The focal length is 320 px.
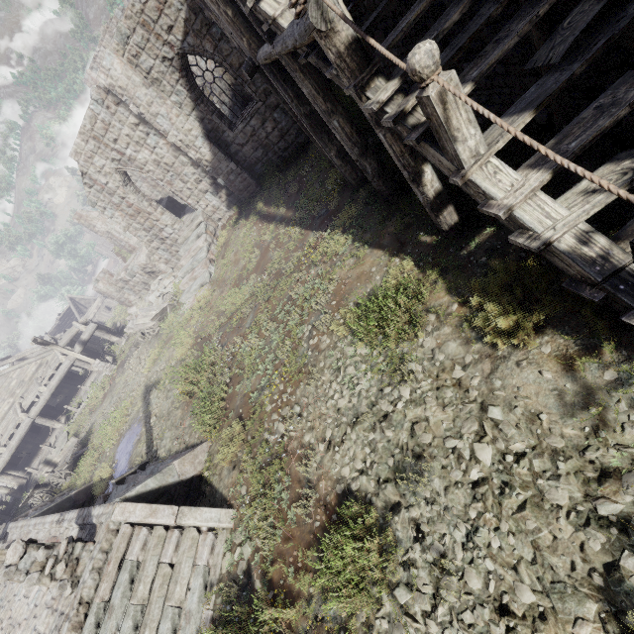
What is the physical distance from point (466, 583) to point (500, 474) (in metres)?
1.11

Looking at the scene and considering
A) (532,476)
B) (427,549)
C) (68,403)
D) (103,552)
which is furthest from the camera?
(68,403)

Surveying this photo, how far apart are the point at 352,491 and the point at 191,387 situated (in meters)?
6.52

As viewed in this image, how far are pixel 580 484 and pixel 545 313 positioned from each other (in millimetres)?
1787

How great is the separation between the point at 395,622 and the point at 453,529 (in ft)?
3.77

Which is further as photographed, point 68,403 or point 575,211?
point 68,403

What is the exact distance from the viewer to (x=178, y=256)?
20297mm

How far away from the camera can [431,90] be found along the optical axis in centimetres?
285

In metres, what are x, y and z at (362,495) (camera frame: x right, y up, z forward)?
(0.62, -2.47, 4.39)

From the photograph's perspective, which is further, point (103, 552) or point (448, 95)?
point (103, 552)

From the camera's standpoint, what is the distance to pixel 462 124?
10.1 ft

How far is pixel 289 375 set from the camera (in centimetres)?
699

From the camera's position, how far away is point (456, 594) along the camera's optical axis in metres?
3.10

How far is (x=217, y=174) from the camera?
15.6 meters

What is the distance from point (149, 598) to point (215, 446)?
2862 millimetres

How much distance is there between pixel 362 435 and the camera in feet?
16.0

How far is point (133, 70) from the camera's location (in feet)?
41.1

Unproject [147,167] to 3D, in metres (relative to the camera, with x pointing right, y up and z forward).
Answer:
(-8.50, 7.46, 15.86)

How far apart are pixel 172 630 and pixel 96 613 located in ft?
4.27

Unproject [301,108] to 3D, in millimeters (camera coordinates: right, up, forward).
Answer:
(-381, 5180, 7875)

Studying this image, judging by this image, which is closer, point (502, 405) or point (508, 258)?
point (502, 405)

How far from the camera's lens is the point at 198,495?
718cm

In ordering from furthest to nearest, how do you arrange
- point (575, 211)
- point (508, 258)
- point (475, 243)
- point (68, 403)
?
point (68, 403)
point (475, 243)
point (508, 258)
point (575, 211)
